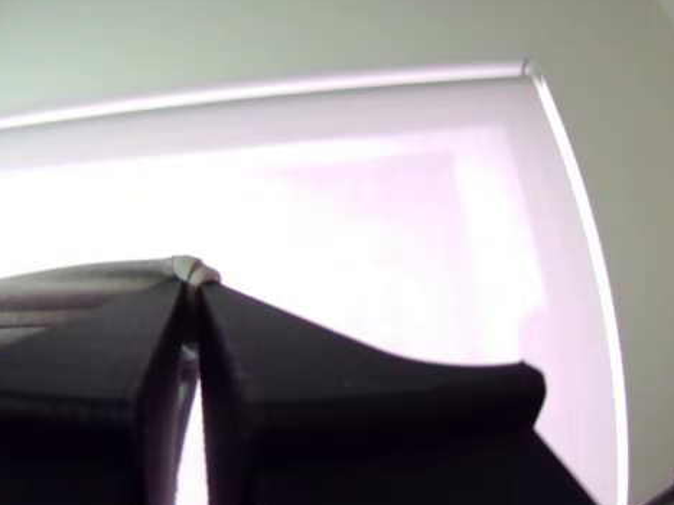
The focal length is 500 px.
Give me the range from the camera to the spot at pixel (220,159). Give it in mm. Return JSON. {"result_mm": 814}
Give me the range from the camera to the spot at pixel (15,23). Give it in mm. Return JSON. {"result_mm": 889}
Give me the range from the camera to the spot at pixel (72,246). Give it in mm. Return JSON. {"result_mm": 747}
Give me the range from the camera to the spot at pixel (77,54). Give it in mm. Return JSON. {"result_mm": 861}
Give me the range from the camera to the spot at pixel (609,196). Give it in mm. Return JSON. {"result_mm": 836}
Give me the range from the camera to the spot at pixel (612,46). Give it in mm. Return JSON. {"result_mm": 950}
